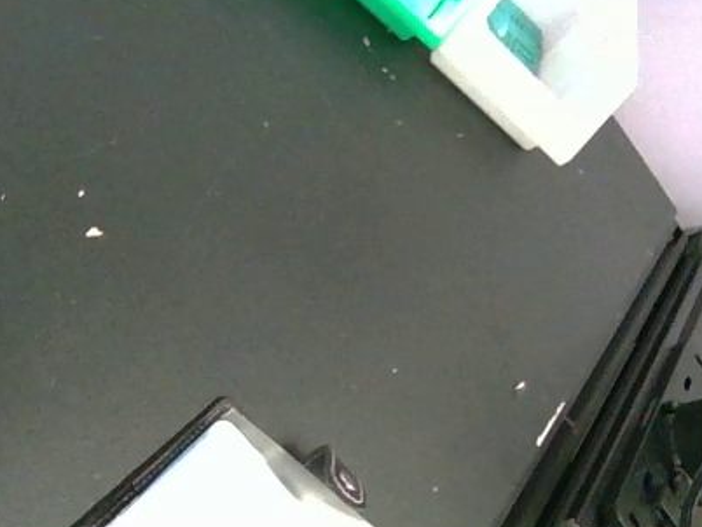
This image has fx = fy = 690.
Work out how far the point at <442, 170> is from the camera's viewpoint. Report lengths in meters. 0.440 meters
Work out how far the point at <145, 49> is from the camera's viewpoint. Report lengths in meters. 0.326 meters
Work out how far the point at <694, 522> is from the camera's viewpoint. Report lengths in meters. 0.440 meters
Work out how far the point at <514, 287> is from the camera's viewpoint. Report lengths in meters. 0.437 meters
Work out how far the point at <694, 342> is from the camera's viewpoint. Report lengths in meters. 0.546 meters
